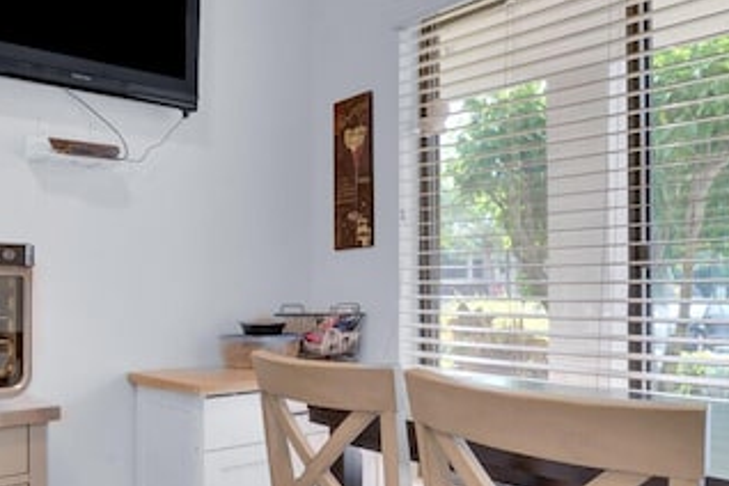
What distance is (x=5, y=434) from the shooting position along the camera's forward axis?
1541mm

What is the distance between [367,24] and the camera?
2.61 metres

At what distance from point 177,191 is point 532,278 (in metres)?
1.21

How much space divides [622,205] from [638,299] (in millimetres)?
259

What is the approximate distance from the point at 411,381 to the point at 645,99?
1281 millimetres

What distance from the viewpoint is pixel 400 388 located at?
1043mm

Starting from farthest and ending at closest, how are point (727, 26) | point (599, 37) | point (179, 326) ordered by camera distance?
point (179, 326) → point (599, 37) → point (727, 26)

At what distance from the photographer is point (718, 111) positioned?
1.65 metres

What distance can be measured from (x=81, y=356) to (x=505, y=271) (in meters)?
1.31

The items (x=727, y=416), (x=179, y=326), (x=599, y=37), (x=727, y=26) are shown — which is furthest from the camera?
(x=179, y=326)

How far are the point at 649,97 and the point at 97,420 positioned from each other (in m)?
1.85

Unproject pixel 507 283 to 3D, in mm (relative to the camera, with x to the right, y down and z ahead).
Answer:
(444, 128, 2108)

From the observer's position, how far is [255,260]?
8.48ft

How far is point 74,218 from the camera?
2.19m

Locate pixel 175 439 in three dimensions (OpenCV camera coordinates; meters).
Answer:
(-0.54, 0.57, 1.99)

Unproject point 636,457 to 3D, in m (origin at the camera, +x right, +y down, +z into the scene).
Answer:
(0.28, 0.22, 0.67)

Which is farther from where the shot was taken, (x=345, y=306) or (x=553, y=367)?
(x=345, y=306)

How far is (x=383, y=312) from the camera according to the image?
95.6 inches

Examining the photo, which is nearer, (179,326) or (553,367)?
(553,367)

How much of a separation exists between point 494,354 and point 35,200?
4.70 ft

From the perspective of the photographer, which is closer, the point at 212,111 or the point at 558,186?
the point at 558,186

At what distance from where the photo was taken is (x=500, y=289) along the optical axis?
212cm

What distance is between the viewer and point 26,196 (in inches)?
83.5
